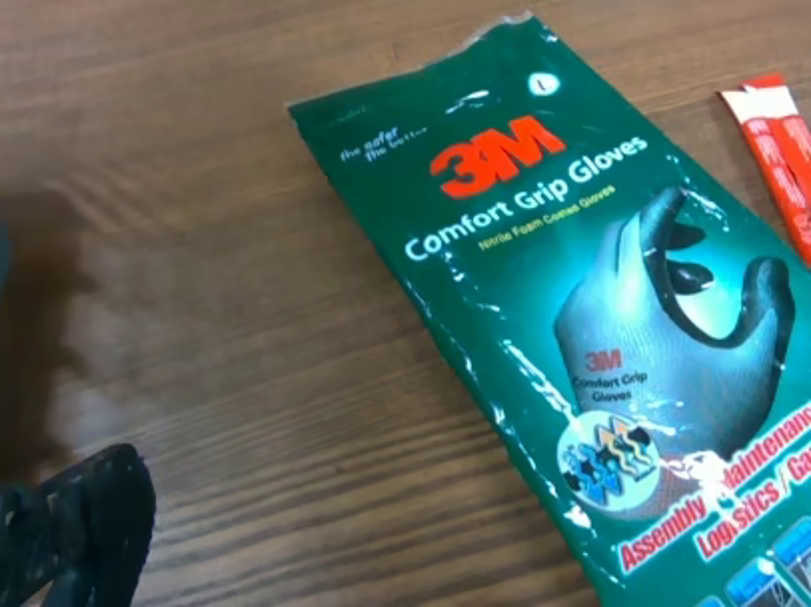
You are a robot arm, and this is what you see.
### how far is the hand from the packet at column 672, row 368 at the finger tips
It's 136 millimeters.

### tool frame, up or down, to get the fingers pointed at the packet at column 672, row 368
It's down in the gripper's frame.

